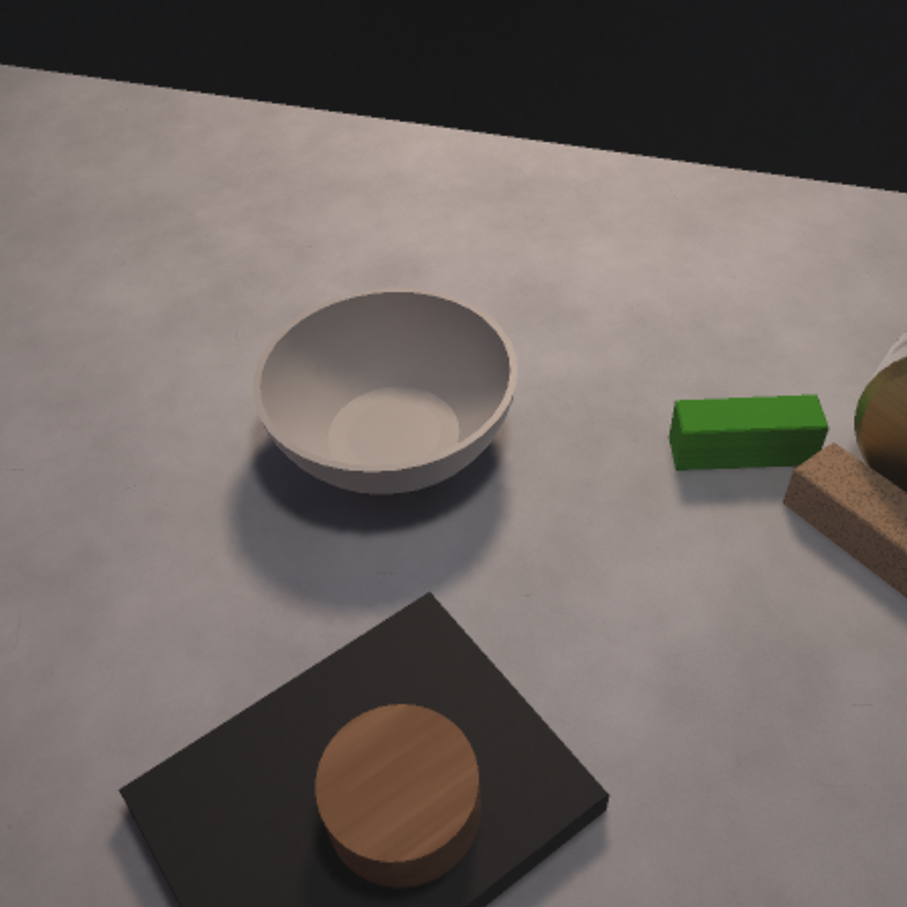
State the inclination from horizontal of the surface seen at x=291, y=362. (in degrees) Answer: 70
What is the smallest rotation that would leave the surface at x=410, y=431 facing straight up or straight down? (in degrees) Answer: 0
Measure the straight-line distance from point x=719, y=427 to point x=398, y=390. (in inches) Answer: 5.6
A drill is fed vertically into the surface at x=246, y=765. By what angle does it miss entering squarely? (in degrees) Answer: 0
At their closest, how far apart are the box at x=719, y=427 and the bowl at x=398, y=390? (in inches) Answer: 2.6
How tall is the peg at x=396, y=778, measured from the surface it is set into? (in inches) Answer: 0.9
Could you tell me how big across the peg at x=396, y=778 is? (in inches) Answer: 1.9
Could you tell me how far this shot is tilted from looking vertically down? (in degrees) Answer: 42
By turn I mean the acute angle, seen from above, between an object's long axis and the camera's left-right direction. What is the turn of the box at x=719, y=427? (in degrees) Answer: 0
